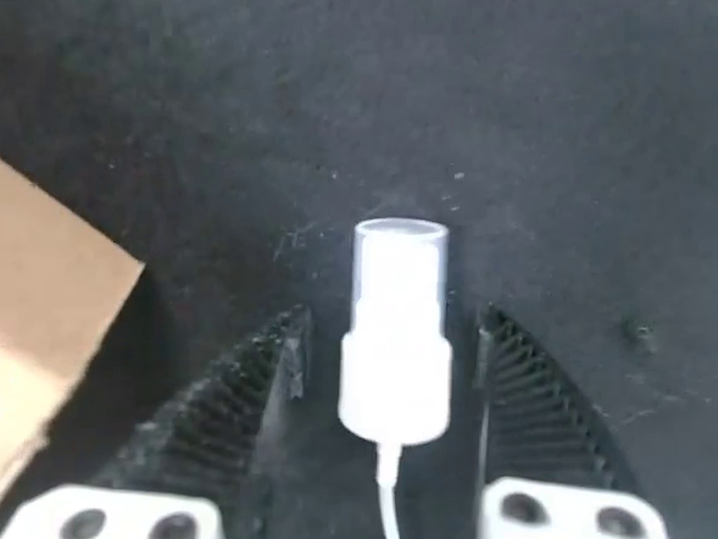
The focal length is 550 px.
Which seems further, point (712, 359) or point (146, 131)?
point (712, 359)

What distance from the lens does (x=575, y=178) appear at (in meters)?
0.14

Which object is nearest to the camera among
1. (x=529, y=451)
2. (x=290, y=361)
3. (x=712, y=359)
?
(x=529, y=451)

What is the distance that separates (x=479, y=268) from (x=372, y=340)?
38mm

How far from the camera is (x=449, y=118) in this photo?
127 mm

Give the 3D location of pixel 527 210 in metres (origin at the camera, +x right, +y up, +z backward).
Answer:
(0.041, 0.015, -0.136)

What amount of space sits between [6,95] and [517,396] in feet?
0.40

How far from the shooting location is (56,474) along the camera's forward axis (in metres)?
0.13

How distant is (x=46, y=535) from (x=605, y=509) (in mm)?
74

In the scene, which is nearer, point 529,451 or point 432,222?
point 529,451

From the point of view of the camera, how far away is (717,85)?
137 millimetres

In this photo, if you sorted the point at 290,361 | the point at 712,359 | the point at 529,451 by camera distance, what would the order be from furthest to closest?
the point at 712,359 > the point at 290,361 > the point at 529,451

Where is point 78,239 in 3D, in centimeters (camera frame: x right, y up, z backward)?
(-6.0, 0.6, -11.9)

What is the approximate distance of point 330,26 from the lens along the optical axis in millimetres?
117

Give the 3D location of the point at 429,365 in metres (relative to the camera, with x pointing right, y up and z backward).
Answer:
(0.015, -0.020, -0.116)

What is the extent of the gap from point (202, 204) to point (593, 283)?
99 mm

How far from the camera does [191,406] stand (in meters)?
0.10

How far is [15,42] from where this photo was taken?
0.11 metres

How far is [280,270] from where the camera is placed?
0.13 meters

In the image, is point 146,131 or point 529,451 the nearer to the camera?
point 529,451

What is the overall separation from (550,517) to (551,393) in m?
0.03

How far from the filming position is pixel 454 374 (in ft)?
0.47

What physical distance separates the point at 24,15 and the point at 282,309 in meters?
0.08
